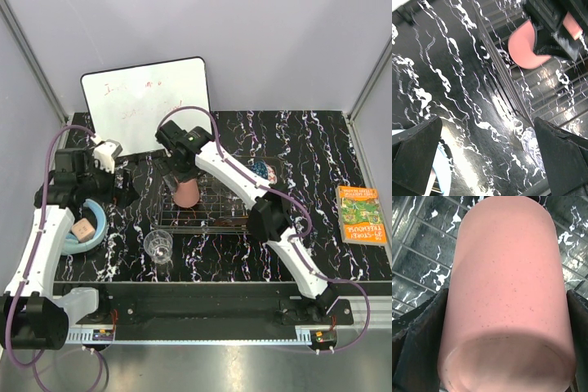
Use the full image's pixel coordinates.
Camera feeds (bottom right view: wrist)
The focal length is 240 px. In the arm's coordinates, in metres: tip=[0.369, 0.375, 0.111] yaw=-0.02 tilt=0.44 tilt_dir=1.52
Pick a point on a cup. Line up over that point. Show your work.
Cup: at (508, 295)
Where the gripper would land: (508, 292)
Error right in the picture ≈ 0.000 m
Error up in the picture ≈ 0.025 m
Picture right, in the arm's axes = (cos(yaw), sin(yaw)) = (cos(-0.02), sin(-0.02)) = (1.000, -0.020)
Picture up, in the arm's axes = (-sin(yaw), cos(yaw)) = (0.020, 1.000)
Move = error right · picture right + error up · picture up = 0.000 · (1.000, -0.020) + 0.025 · (0.020, 1.000) = (0.001, 0.025) m
New position = tip + move = (0.369, 0.375) + (0.001, 0.025) = (0.370, 0.400) m
Length of the move = √(0.001² + 0.025²) = 0.025 m
Lined up already (within 0.02 m)? 0.025 ≥ 0.02, so no
